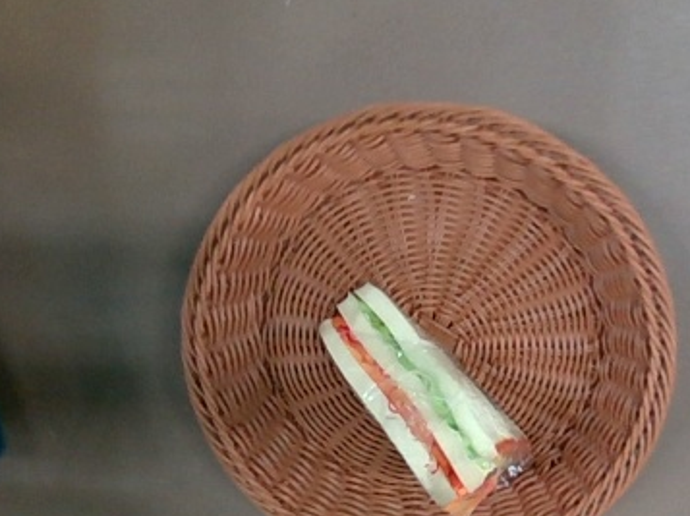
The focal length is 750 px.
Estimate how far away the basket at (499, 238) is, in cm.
44.2
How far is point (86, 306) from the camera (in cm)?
50.3
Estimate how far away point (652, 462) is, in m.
0.52
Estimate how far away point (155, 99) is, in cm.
46.4
